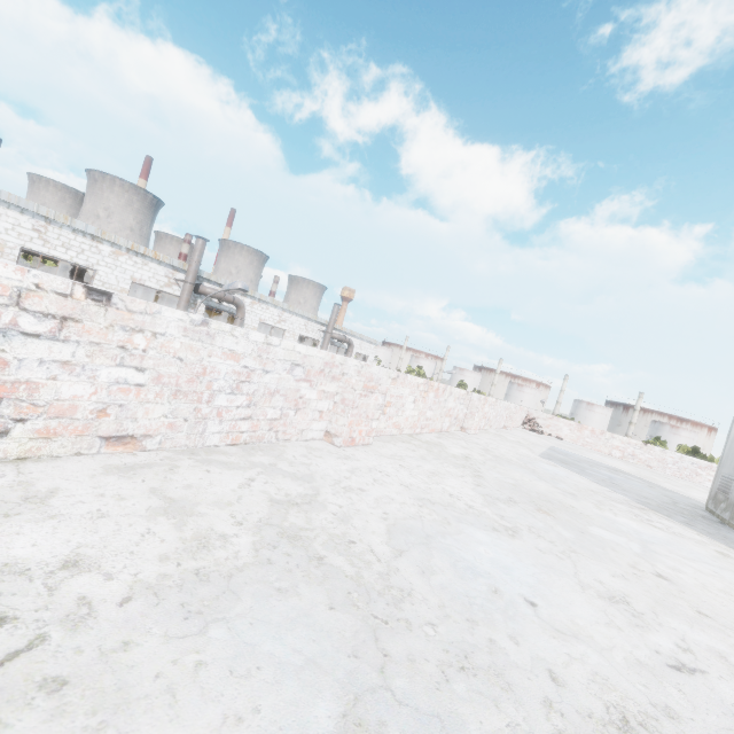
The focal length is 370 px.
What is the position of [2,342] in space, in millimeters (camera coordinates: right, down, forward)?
(-1429, -97, 1440)

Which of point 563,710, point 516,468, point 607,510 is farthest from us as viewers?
point 516,468

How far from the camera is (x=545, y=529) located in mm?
2750

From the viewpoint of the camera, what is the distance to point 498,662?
1220mm

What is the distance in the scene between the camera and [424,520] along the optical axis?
2.24 metres

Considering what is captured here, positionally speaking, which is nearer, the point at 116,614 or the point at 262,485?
the point at 116,614

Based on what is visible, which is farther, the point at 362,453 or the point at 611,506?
the point at 611,506

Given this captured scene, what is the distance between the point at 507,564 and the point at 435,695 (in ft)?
3.64

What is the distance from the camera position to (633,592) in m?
2.09

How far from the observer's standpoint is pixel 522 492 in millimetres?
3691

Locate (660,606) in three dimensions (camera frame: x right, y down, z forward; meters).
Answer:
(1.61, 1.31, 2.01)

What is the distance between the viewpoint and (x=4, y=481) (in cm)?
140

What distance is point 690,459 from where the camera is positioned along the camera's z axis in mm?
12258

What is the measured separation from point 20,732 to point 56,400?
1.32m

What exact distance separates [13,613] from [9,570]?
0.57ft

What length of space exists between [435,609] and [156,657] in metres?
0.95

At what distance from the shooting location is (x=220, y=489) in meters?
1.86

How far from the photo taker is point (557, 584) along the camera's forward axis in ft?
6.28

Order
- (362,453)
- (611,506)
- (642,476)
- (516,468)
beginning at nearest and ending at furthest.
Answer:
(362,453) → (611,506) → (516,468) → (642,476)

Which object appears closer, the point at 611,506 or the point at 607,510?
the point at 607,510

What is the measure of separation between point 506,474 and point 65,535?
13.7 feet

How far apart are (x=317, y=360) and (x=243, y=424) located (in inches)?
31.6

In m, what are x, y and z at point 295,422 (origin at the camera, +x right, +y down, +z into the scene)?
(-0.59, 0.46, 3.03)
